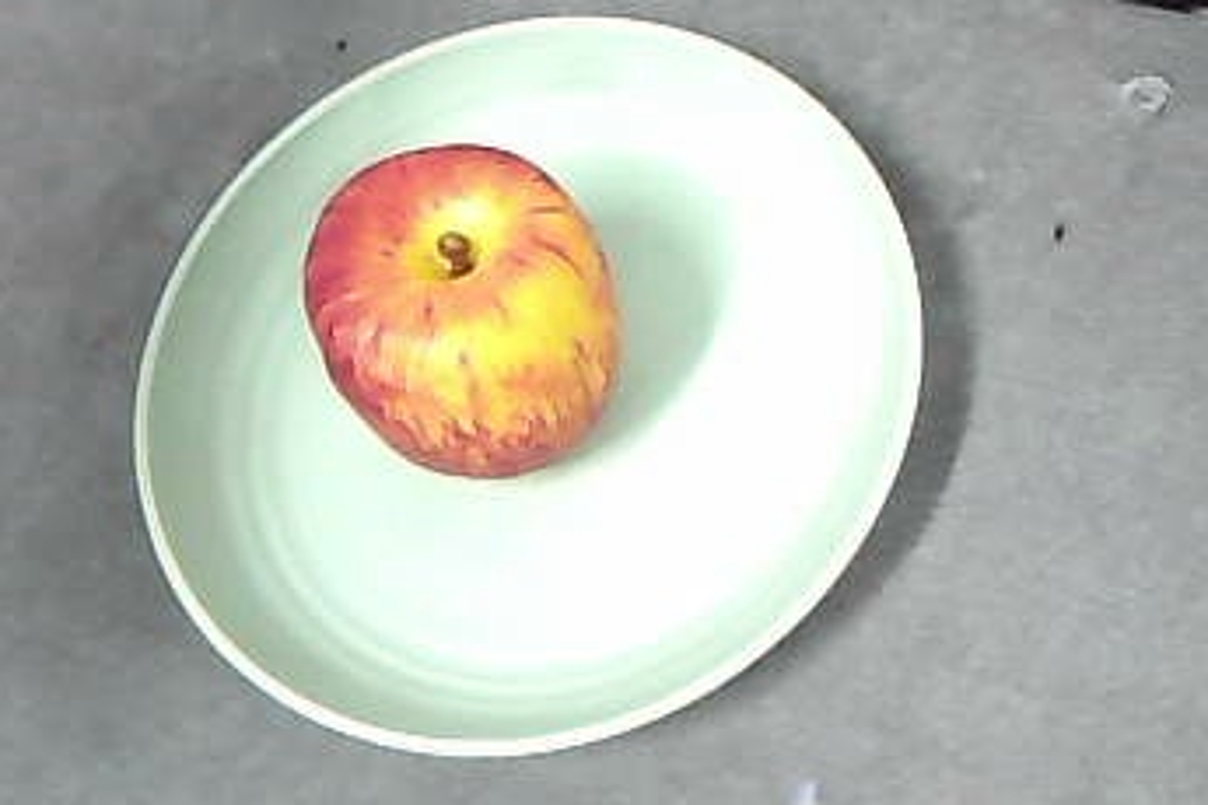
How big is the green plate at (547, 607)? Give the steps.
Actual span ≈ 19.5 cm
Edges: (141, 386), (915, 386)
Apparent span = 915 - 141 = 774 px
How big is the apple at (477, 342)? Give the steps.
Actual span ≈ 7.7 cm
Edges: (407, 150), (523, 469)
Apparent span = sqrt((523 - 407)^2 + (469 - 150)^2) = 339 px
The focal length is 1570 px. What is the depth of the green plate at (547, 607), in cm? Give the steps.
Depth = focal length * actual span / apparent span = 1570 * 19.5 / 774 = 39.6 cm
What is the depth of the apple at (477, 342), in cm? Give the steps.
Depth = focal length * actual span / apparent span = 1570 * 7.7 / 339 = 35.7 cm
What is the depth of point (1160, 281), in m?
0.40
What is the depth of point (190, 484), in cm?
39.5
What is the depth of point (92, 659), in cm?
40.7
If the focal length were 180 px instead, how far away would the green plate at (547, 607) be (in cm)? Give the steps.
Depth = focal length * actual span / apparent span = 180 * 19.5 / 774 = 4.5 cm
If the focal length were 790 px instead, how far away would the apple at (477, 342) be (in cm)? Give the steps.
Depth = focal length * actual span / apparent span = 790 * 7.7 / 339 = 17.9 cm
